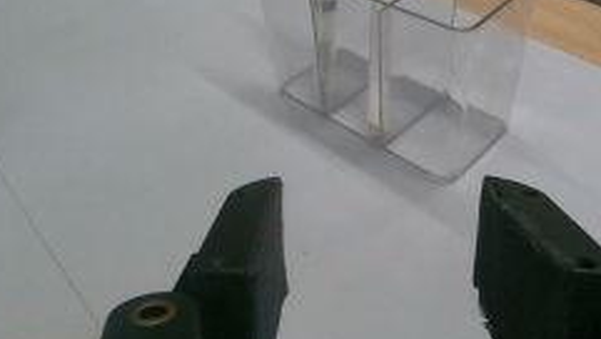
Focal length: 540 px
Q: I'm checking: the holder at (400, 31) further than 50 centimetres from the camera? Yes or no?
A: no
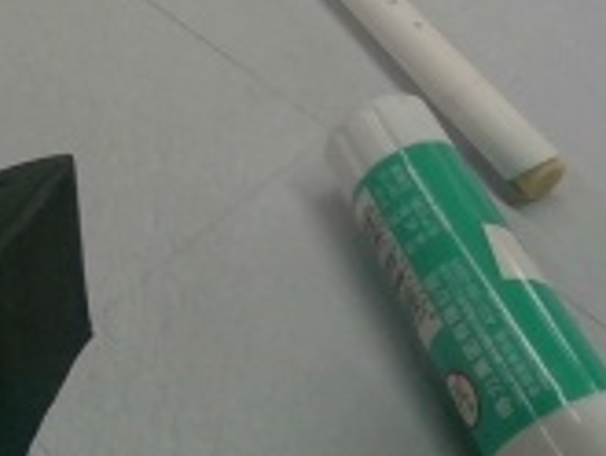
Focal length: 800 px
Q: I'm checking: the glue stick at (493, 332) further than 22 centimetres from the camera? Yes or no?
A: no
